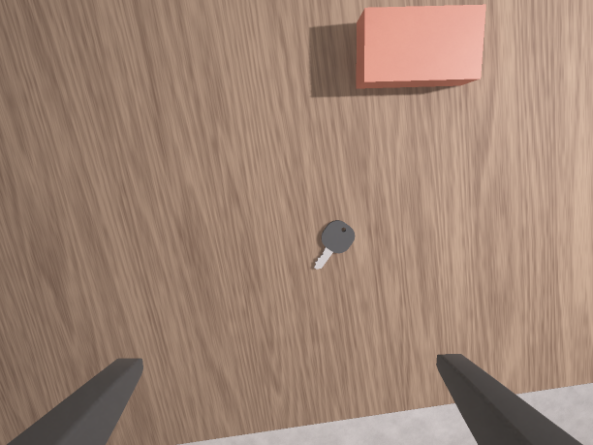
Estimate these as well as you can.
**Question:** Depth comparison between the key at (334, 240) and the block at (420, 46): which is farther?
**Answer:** the key

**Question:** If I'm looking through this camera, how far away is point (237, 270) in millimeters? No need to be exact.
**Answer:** approx. 317 mm

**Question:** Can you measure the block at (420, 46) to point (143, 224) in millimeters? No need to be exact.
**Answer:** approx. 254 mm

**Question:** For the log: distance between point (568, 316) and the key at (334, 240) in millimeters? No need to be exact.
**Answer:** approx. 228 mm

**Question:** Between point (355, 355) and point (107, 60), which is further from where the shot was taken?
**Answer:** point (355, 355)

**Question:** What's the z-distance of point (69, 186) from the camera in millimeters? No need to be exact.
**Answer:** approx. 299 mm

